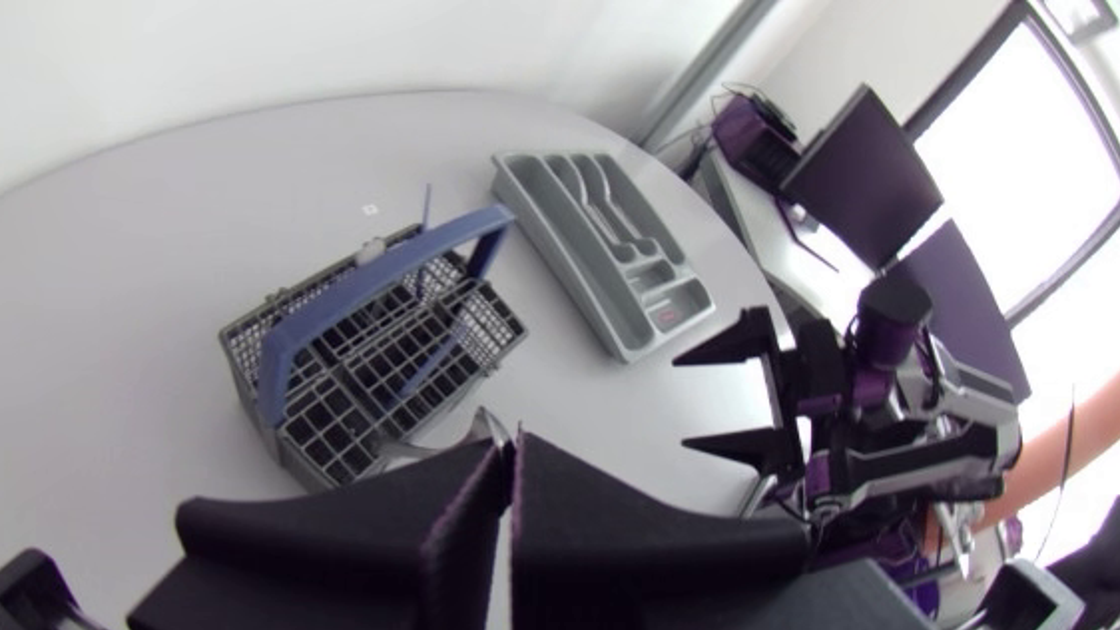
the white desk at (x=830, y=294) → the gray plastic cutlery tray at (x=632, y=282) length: 96.8 cm
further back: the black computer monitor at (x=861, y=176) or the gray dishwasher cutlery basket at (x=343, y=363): The black computer monitor
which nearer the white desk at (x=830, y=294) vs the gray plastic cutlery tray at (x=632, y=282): The gray plastic cutlery tray
